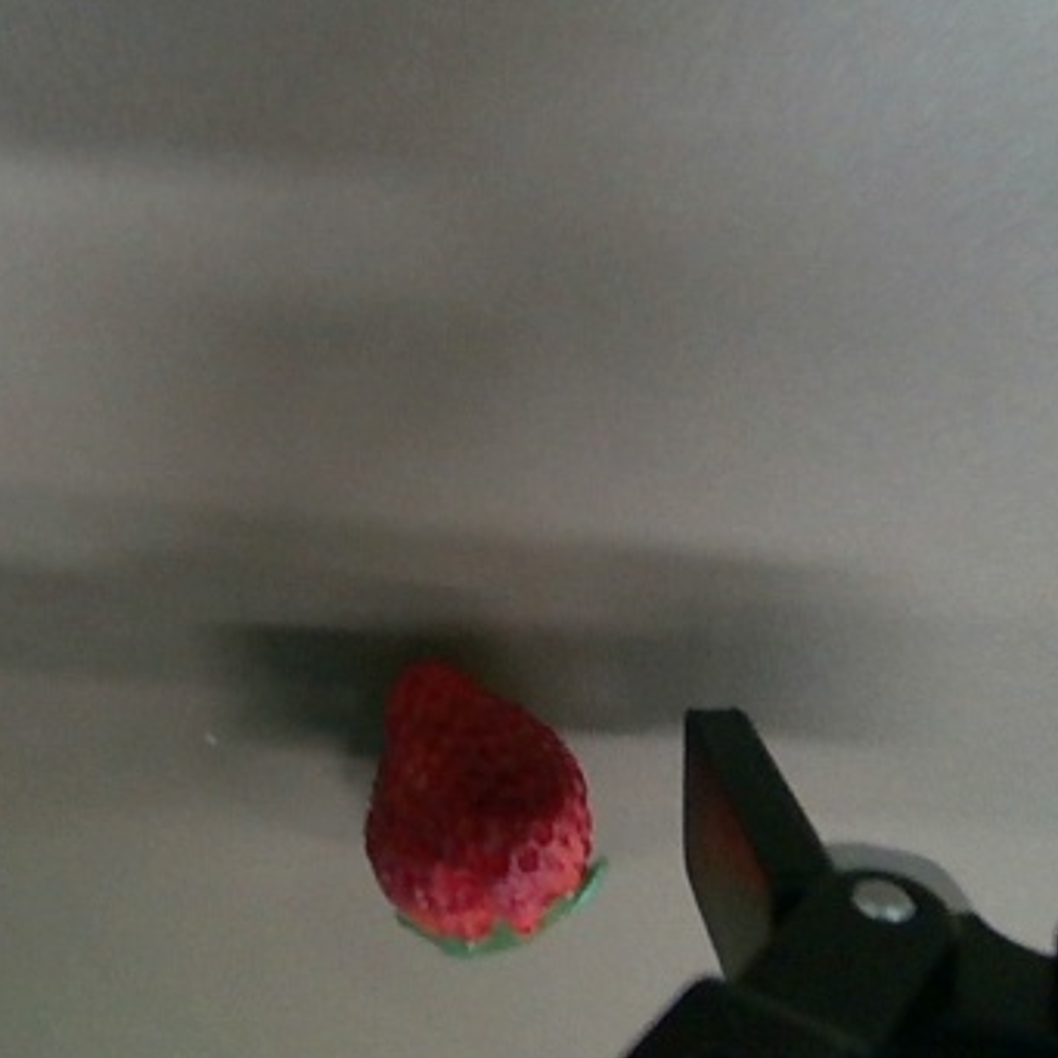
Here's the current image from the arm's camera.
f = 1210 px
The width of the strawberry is 30 mm.
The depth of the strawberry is 145 mm.
